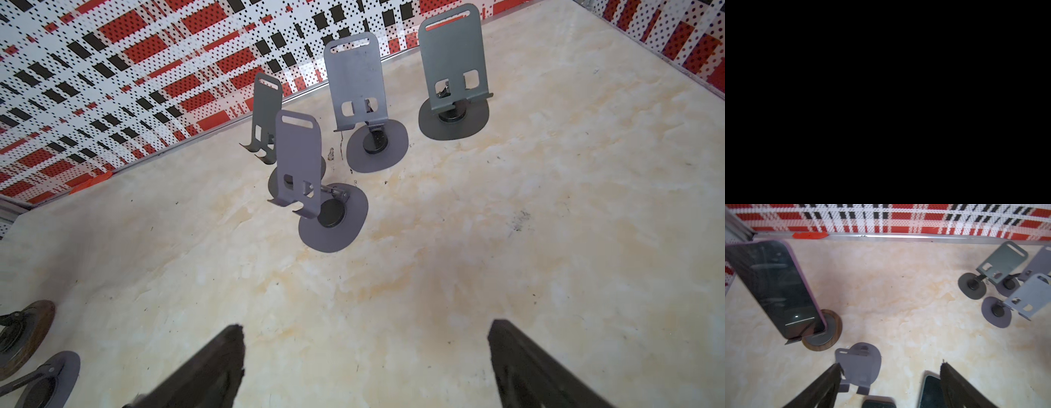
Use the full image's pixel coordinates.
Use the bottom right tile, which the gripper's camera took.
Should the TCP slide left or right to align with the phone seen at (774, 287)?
left
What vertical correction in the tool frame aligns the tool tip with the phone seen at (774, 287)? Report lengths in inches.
up by 1.4 inches
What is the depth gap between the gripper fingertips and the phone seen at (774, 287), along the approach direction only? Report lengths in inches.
about 3.9 inches
